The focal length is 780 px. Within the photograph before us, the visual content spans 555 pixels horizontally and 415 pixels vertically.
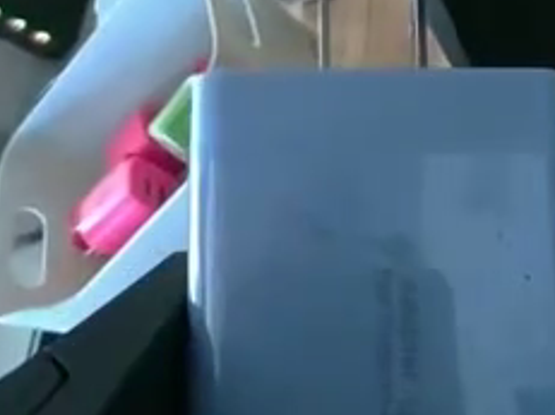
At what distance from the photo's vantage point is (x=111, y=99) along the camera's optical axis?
1.566 feet

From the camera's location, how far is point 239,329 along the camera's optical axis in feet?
0.28

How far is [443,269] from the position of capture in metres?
0.09

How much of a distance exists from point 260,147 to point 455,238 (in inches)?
0.95

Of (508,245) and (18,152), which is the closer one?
(508,245)

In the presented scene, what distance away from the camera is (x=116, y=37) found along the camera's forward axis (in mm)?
449

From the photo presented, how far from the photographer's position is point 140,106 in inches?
18.87

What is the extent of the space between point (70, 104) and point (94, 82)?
0.076 feet

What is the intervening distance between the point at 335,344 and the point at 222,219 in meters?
0.02

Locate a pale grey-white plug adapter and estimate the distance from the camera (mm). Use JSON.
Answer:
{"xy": [388, 358], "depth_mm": 84}

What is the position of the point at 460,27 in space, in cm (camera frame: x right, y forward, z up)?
(2.9, 12.0, 2.8)

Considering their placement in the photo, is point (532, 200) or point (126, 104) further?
point (126, 104)

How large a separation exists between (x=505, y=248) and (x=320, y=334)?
0.02m

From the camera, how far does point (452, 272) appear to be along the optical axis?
8.5 cm

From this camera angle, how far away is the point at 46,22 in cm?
344.1

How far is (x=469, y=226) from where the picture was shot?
3.36 inches

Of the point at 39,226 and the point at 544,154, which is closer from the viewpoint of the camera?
the point at 544,154

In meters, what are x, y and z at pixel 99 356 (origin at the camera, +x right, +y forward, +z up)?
(-0.017, 0.077, -0.014)
